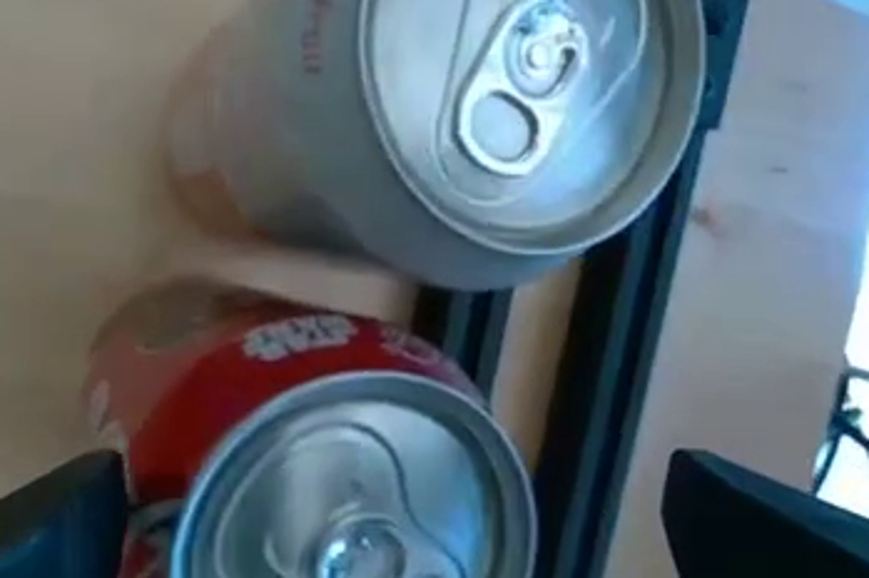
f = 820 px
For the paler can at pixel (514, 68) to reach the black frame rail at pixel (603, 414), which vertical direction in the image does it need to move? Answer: down
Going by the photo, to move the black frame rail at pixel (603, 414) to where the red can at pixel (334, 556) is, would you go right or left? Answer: left
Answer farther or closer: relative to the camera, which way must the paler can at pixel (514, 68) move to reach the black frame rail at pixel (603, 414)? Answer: farther
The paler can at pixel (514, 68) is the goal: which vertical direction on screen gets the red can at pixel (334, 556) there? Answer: up
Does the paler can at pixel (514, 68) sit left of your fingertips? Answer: no
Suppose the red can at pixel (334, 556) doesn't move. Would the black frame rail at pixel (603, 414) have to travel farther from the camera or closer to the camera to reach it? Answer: closer
